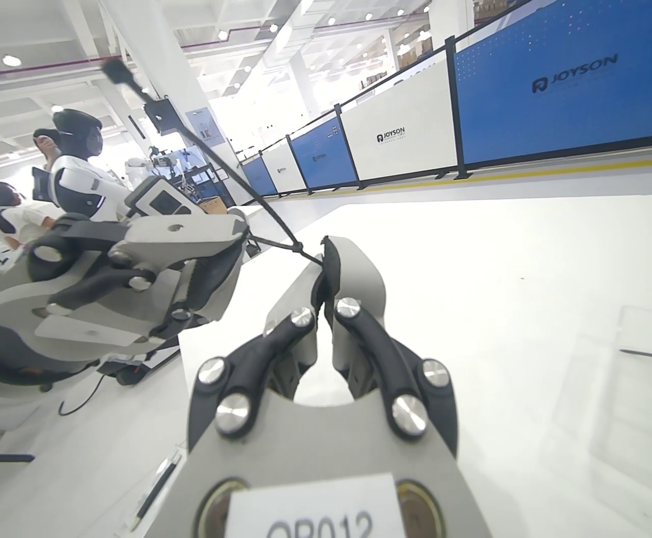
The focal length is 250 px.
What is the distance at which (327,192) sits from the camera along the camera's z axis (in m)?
3.685

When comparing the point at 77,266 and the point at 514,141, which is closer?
the point at 77,266

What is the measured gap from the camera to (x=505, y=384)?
18.4 centimetres

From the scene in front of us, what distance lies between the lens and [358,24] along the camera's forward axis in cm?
557.2

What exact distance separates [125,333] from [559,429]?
0.275 m

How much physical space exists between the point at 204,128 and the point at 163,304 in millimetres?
5579

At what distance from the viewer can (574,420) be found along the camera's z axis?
0.497 ft

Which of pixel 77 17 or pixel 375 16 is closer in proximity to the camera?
pixel 77 17

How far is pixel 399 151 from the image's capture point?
255.4cm

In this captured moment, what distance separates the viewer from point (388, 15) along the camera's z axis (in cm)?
569.7

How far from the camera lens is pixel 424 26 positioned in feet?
19.764

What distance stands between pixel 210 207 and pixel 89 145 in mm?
687

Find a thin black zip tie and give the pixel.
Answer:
[223,168]

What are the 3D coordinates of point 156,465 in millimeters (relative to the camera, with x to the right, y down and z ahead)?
(-725, 876, 936)

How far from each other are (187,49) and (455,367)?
7252 millimetres

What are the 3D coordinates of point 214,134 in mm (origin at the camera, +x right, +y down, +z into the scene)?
(-2326, -2443, 4576)

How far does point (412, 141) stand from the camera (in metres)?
2.390

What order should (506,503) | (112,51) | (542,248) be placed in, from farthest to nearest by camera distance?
(112,51)
(542,248)
(506,503)
